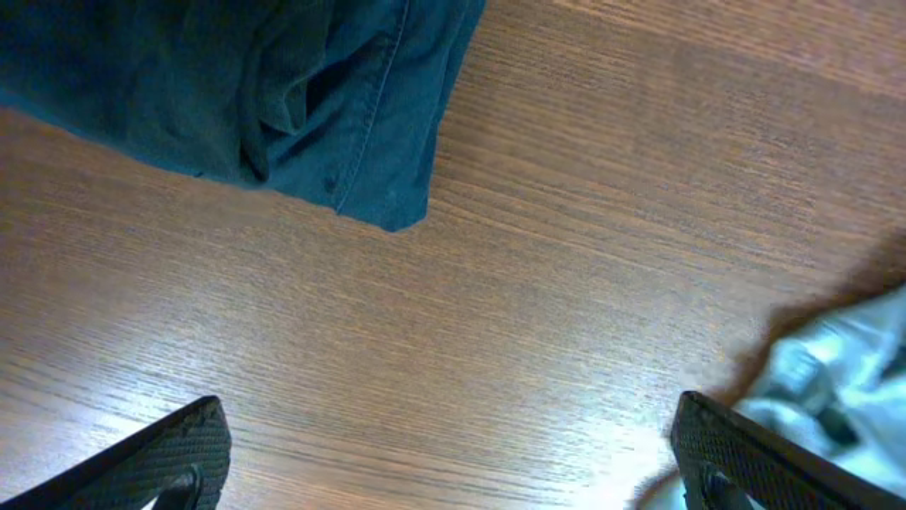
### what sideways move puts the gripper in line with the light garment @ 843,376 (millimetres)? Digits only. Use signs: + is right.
209

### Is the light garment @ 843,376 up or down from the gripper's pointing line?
down

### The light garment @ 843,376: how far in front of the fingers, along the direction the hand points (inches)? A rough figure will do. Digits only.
5

